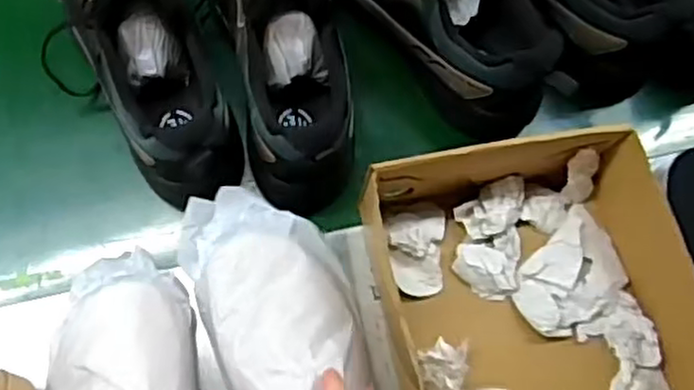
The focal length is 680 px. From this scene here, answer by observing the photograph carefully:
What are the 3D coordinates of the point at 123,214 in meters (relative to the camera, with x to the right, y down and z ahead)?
(-0.211, 0.018, 0.631)

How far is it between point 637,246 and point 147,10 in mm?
445

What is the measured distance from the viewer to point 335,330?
532 millimetres

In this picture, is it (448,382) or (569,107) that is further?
(569,107)

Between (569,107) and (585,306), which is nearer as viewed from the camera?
(585,306)

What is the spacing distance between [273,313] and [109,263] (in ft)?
0.497

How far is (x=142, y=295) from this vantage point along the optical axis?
523mm

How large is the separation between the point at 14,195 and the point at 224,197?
204 mm

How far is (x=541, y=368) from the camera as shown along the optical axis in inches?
23.32

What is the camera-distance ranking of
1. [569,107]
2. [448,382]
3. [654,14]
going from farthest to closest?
[569,107] > [654,14] > [448,382]

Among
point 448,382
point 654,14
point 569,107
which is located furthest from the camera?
point 569,107

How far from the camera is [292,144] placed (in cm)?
53.3

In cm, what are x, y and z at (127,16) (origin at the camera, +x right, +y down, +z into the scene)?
(-18.2, -14.7, 53.3)

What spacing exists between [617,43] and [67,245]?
1.759 feet

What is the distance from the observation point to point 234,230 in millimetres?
550

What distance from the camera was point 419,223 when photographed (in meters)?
0.606

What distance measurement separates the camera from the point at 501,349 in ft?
1.941

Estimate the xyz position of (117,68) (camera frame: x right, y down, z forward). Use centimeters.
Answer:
(-19.3, -10.6, 54.6)

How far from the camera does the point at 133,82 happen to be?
0.584 metres

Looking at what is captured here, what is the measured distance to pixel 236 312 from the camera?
0.519 meters

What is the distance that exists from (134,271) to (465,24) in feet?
1.182

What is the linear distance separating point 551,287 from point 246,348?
0.258 meters
